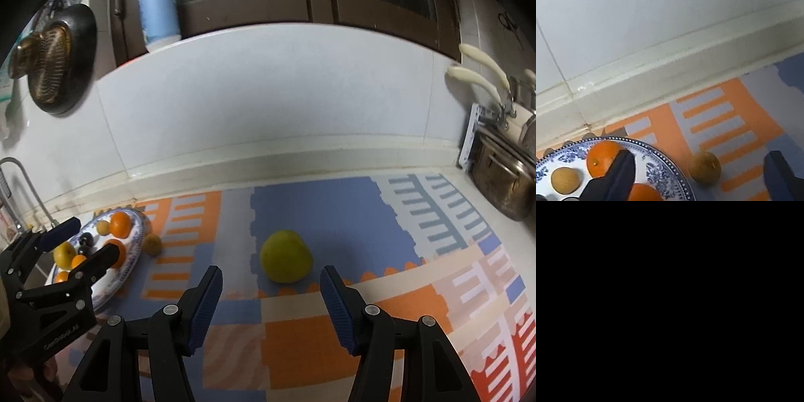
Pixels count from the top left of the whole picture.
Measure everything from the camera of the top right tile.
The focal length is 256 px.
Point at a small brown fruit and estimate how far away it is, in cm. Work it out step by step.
Location: (705, 166)
Edges: (688, 162), (720, 173)
Size in the image = sqrt((720 - 688)^2 + (173 - 162)^2) = 34 px
Physical size: about 2.8 cm
Distance = focal length * physical size / size in the image = 256 * 2.8 / 34 = 21.1 cm
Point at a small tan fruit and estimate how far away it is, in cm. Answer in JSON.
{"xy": [567, 180], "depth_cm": 20.6}
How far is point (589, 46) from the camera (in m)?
0.267
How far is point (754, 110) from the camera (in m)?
0.260
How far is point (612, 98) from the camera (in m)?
0.293
